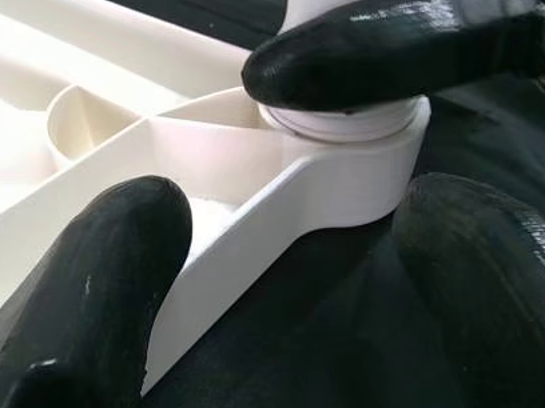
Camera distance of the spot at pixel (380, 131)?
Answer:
around 14.0 cm
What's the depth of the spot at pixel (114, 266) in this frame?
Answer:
around 6.9 cm
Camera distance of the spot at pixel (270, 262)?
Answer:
around 15.2 cm
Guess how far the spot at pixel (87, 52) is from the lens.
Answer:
around 22.3 cm
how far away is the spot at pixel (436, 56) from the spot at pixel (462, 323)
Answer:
around 6.2 cm
